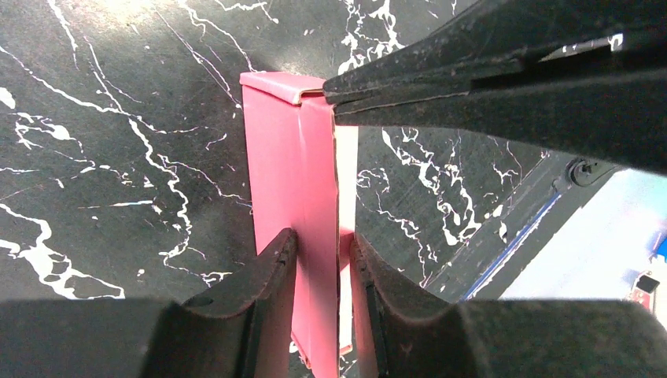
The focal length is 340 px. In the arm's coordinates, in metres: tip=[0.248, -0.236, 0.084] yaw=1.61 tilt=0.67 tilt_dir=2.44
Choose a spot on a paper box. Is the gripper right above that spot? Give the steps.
Paper box: at (302, 150)
Going straight down, the gripper lands at: (269, 182)
Gap right in the image ≈ -0.013 m (as if seen from straight overhead; perspective puts the point's pixel right of the landing spot)
Gap up in the image ≈ 0.043 m
Image right, in the arm's axes = (cos(yaw), sin(yaw)) = (cos(1.61), sin(1.61)) = (-0.039, 0.999)
Image up, in the arm's axes = (-sin(yaw), cos(yaw)) = (-0.999, -0.039)
Move = gap right * image right + gap up * image up = -0.013 * (-0.039, 0.999) + 0.043 * (-0.999, -0.039) = (-0.042, -0.015) m
Goal = tip + move = (0.248, -0.236) + (-0.042, -0.015) = (0.206, -0.251) m
Length of the move = sqrt((-0.042)^2 + (-0.015)^2) = 0.045 m
Lined up (within 0.02 m)? 0.045 >= 0.02, so no
